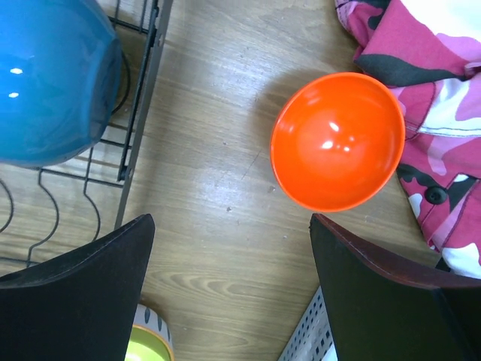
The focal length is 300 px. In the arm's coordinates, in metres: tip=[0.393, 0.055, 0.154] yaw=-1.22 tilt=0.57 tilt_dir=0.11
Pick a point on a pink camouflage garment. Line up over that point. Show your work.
Pink camouflage garment: pixel (419, 47)
Going straight down, the gripper lands at: (213, 157)
Error right in the picture ≈ 0.154 m
Error up in the picture ≈ 0.091 m
Picture right, in the arm's axes = (cos(yaw), sin(yaw)) = (cos(-1.22), sin(-1.22)) = (0.344, -0.939)
Picture up, in the arm's axes = (-sin(yaw), cos(yaw)) = (0.939, 0.344)
Move = error right · picture right + error up · picture up = 0.154 · (0.344, -0.939) + 0.091 · (0.939, 0.344) = (0.138, -0.113) m
New position = tip + move = (0.393, 0.055) + (0.138, -0.113) = (0.531, -0.058) m
Distance to move = √(0.138² + (-0.113)²) = 0.178 m
Already lined up (within 0.02 m)? 0.178 ≥ 0.02, so no
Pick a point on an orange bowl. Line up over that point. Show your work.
Orange bowl: pixel (338, 138)
Going straight down, the gripper lands at: (213, 157)
Error right in the picture ≈ 0.108 m
Error up in the picture ≈ 0.019 m
Picture right, in the arm's axes = (cos(yaw), sin(yaw)) = (cos(-1.22), sin(-1.22)) = (0.344, -0.939)
Picture up, in the arm's axes = (-sin(yaw), cos(yaw)) = (0.939, 0.344)
Move = error right · picture right + error up · picture up = 0.108 · (0.344, -0.939) + 0.019 · (0.939, 0.344) = (0.055, -0.095) m
New position = tip + move = (0.393, 0.055) + (0.055, -0.095) = (0.448, -0.040) m
Distance to move = √(0.055² + (-0.095)²) = 0.110 m
Already lined up (within 0.02 m)? 0.110 ≥ 0.02, so no
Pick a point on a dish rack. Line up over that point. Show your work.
Dish rack: pixel (137, 20)
Going straight down, the gripper lands at: (213, 157)
Error right in the picture ≈ -0.056 m
Error up in the picture ≈ 0.115 m
Picture right, in the arm's axes = (cos(yaw), sin(yaw)) = (cos(-1.22), sin(-1.22)) = (0.344, -0.939)
Picture up, in the arm's axes = (-sin(yaw), cos(yaw)) = (0.939, 0.344)
Move = error right · picture right + error up · picture up = -0.056 · (0.344, -0.939) + 0.115 · (0.939, 0.344) = (0.089, 0.092) m
New position = tip + move = (0.393, 0.055) + (0.089, 0.092) = (0.482, 0.147) m
Distance to move = √(0.089² + 0.092²) = 0.128 m
Already lined up (within 0.02 m)? 0.128 ≥ 0.02, so no
